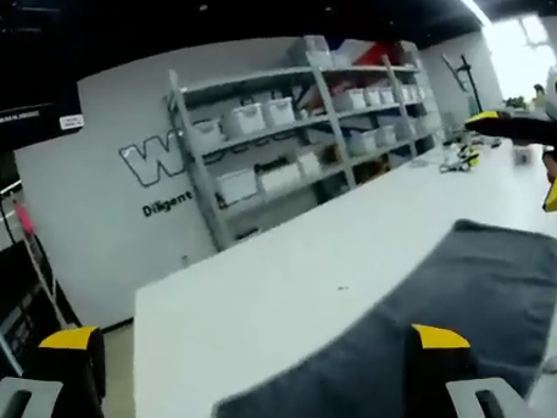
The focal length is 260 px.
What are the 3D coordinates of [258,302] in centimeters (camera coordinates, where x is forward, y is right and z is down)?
(57.7, -4.3, 22.0)

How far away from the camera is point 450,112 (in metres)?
4.436

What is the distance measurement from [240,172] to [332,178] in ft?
4.295

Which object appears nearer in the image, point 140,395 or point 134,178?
point 140,395

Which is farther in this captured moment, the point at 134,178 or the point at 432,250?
the point at 134,178

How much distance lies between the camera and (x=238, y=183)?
2.407 meters

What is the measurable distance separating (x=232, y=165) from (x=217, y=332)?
2.404 meters

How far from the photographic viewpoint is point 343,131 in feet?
11.772

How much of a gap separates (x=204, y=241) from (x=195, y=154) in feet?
3.411

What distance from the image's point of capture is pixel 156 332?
1.783 feet

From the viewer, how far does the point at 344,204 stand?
114.1 centimetres

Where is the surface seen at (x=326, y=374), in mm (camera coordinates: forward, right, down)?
(321, 77, 242)

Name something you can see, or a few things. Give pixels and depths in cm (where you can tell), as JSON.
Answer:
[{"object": "dark grey folded towel", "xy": [468, 295]}, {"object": "long white bench", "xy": [271, 291], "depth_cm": 61.2}]

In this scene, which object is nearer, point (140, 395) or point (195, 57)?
point (140, 395)

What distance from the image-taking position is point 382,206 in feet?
3.121

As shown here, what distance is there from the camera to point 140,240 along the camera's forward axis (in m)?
2.278

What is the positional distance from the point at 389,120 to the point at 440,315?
423.0 centimetres

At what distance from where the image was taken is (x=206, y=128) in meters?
2.140
